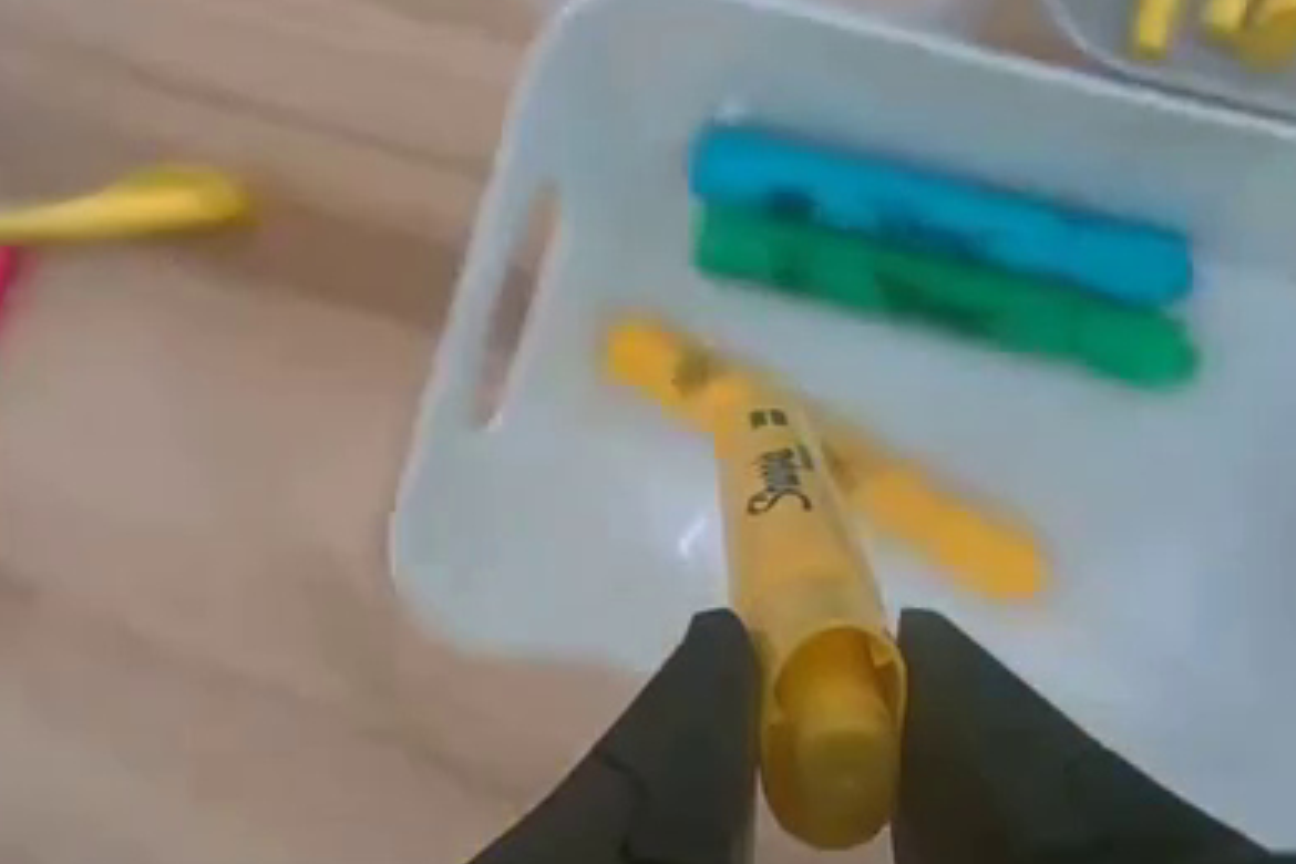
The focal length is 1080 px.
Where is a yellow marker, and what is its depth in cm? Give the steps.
Position in the image: (975, 543)
Endpoints: (610, 329), (1044, 587)
Apparent size = √((1044 - 610)² + (587 - 329)²) = 505 px
Real size ≈ 12.3 cm
Depth = focal length × real size / apparent size = 1080 × 12.3 / 505 = 26.3 cm
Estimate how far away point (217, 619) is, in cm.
32.7
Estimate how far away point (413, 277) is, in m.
0.310
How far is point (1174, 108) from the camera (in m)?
0.187
